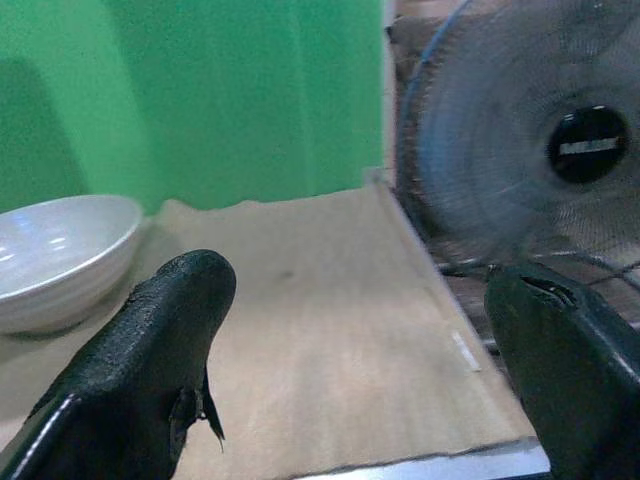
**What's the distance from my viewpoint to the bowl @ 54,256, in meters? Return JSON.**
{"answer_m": 0.340}

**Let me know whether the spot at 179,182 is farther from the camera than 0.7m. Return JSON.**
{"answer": false}

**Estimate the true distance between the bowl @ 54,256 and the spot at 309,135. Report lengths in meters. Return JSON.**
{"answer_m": 0.258}

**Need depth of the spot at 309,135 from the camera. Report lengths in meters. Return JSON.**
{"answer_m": 0.423}

